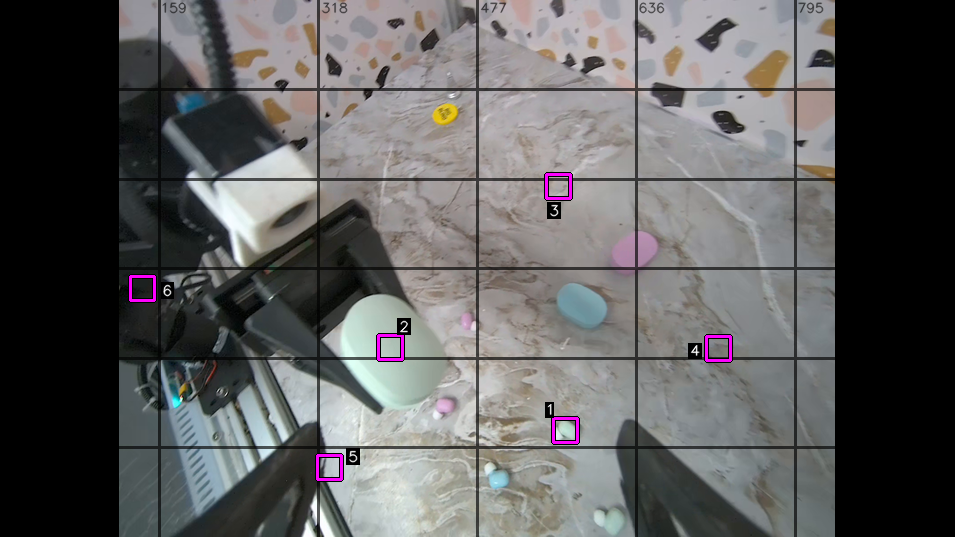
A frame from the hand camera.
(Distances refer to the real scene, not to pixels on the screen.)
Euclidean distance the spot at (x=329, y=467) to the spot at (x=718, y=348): 47.1cm
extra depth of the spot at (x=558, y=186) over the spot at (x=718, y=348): 12.7cm
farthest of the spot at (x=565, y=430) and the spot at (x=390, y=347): the spot at (x=565, y=430)
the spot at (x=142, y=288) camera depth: 34.0cm
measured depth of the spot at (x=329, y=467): 35.5cm
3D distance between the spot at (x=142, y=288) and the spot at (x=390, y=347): 39.5cm
